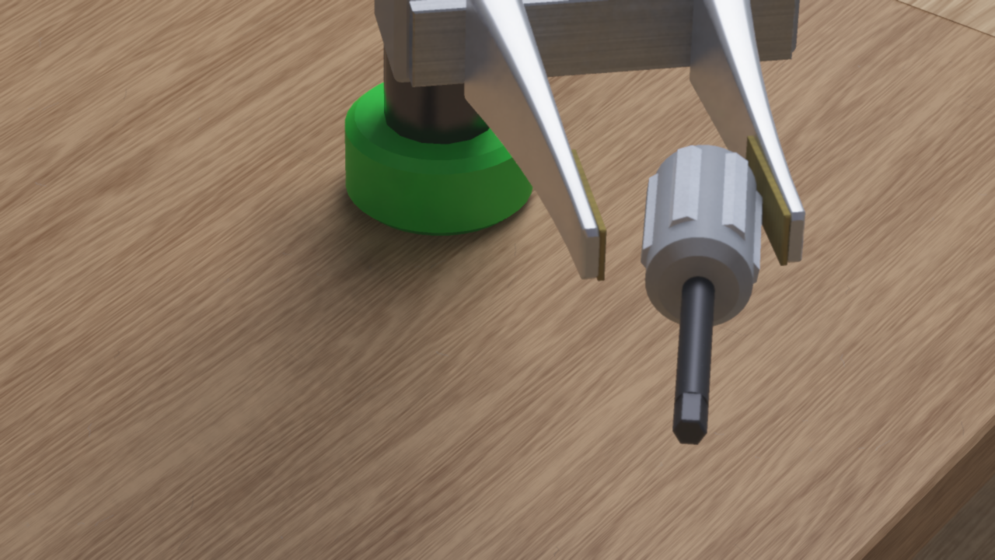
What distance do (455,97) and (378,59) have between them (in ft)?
0.46

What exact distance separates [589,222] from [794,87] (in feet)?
2.26

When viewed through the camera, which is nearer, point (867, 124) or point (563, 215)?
point (563, 215)

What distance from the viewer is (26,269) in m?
1.34

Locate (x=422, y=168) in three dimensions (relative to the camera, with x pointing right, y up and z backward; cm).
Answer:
(-2.9, 4.3, -134.5)

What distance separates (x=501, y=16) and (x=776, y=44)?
0.08m

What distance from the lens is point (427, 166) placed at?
4.413ft

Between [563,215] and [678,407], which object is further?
[563,215]

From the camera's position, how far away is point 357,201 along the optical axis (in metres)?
1.37

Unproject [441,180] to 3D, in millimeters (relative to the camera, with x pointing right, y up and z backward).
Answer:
(-22, 39, -1346)

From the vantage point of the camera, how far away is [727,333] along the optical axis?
131.2cm

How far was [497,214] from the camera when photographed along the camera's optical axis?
136.4cm

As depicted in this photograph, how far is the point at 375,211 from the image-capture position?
4.478 feet

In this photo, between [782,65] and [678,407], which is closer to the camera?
[678,407]

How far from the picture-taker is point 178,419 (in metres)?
1.26

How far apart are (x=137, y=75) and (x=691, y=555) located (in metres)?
0.39

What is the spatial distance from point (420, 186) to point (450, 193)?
0.01 metres

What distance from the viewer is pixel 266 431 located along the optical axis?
49.51 inches

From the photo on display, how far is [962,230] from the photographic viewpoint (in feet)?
4.50

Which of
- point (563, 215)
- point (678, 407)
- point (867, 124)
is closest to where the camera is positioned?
point (678, 407)

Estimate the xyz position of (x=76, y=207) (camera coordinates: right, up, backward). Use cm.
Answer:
(-16.7, 2.9, -137.9)

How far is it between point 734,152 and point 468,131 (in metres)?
0.52

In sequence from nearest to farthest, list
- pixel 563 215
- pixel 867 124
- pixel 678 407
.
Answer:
pixel 678 407, pixel 563 215, pixel 867 124
